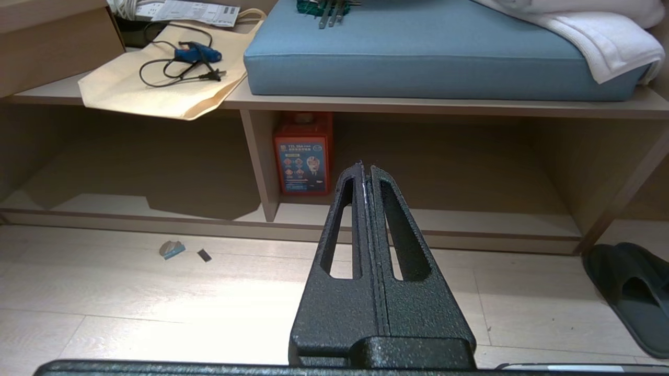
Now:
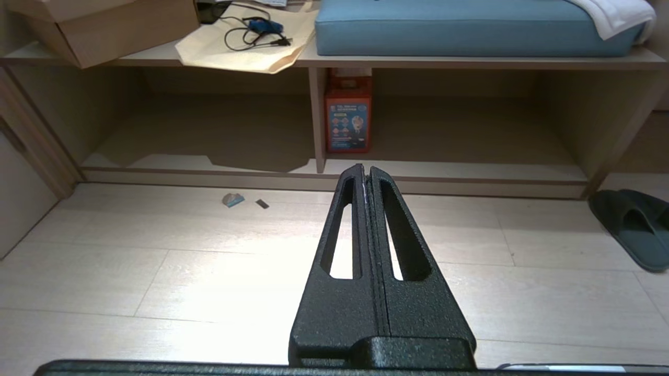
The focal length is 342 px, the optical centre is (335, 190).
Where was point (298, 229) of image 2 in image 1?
[240, 290]
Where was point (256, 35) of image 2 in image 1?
[187, 65]
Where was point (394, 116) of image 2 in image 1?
[364, 148]
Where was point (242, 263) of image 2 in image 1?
[168, 337]
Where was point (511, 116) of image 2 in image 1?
[497, 149]
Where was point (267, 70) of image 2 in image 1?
[183, 115]
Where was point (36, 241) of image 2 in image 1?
out of view
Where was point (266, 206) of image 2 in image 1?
[208, 258]
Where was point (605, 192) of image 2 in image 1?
[602, 247]
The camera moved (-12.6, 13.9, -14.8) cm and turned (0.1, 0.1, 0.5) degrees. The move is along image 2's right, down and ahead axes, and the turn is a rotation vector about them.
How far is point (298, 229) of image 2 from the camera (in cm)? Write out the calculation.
Match in image 1: (240, 290)
Lens distortion: small
Without the rotation = (240, 290) rotated by (-0.1, -0.1, -0.5) degrees = (240, 292)
Shift in y = 292 − 229 = 63 px
Pixels from centre = 292 − 190 = 102 px
Depth = (focal length × move down − pixels from centre × move ahead) ÷ shift = (342 × 13.9 − 102 × (-14.8)) ÷ 63 = (4753.8 − (-1509.6)) ÷ 63 = 6263.4 ÷ 63 = 99.4 cm
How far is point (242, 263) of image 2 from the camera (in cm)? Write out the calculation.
Match in image 1: (168, 337)
Lens distortion: small
Without the rotation = (168, 337) rotated by (-0.1, -0.1, -0.5) degrees = (168, 339)
Shift in y = 339 − 263 = 76 px
Pixels from centre = 339 − 190 = 149 px
Depth = (focal length × move down − pixels from centre × move ahead) ÷ shift = (342 × 13.9 − 149 × (-14.8)) ÷ 76 = (4753.8 − (-2205.2)) ÷ 76 = 6959 ÷ 76 = 91.6 cm
